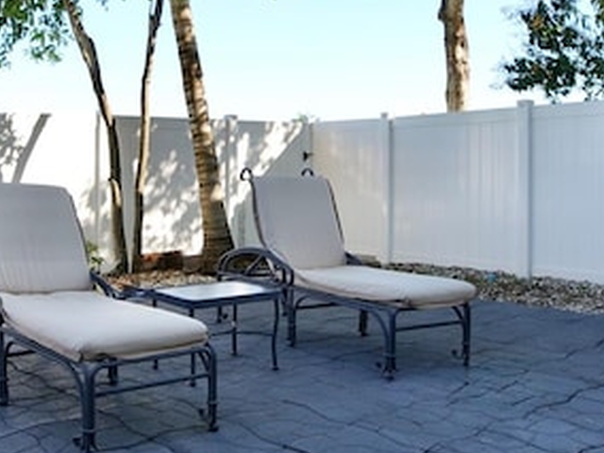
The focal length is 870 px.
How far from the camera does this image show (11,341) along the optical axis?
200 inches

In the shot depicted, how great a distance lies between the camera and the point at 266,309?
8129mm

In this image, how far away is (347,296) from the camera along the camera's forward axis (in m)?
5.92

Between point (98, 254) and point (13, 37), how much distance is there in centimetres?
258

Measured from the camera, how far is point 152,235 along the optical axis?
1049cm

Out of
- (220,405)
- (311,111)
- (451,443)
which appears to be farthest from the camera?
(311,111)

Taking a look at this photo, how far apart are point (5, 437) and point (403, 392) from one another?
7.09ft

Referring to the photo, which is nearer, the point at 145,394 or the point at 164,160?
the point at 145,394

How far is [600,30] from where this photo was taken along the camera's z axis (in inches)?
670

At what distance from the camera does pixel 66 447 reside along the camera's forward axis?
4069 mm

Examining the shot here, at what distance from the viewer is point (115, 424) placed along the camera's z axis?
447 centimetres

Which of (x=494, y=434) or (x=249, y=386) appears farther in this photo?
(x=249, y=386)

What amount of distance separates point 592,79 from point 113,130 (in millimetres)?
10911

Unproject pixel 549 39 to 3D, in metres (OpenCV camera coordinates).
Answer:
(4.94, -3.72, 17.45)

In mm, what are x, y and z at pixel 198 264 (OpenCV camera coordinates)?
(-1262, 477, 10742)

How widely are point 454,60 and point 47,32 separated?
5.56 m

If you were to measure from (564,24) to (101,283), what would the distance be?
1404 cm

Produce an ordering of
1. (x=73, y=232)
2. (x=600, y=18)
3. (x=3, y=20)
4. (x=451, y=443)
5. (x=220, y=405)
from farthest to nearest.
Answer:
1. (x=600, y=18)
2. (x=3, y=20)
3. (x=73, y=232)
4. (x=220, y=405)
5. (x=451, y=443)

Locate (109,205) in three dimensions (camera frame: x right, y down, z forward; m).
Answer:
(-2.22, -0.24, 10.17)

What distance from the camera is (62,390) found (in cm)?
511

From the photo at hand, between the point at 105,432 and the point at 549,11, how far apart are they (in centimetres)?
1526

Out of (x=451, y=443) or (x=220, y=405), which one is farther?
(x=220, y=405)

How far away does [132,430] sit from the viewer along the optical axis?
14.3ft
